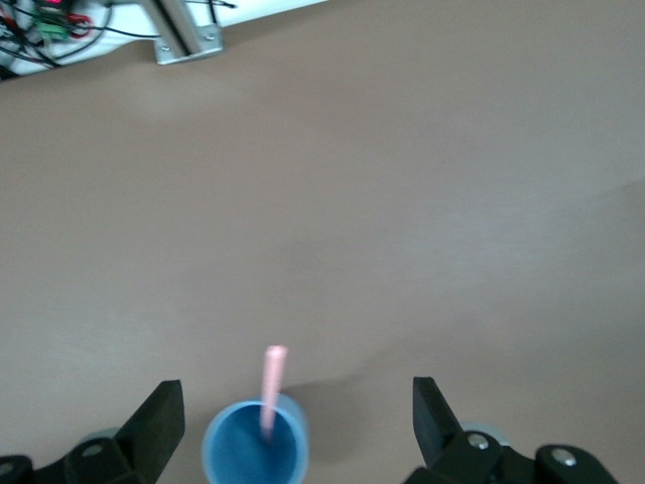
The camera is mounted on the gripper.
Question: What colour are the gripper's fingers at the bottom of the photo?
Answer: The gripper's fingers are black.

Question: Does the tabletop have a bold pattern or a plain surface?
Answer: The tabletop has a plain surface with no bold pattern.

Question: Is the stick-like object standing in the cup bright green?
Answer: No, the stick-like object in the cup is pink.

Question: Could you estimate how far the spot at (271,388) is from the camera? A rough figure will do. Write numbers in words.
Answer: Thirty-four centimetres

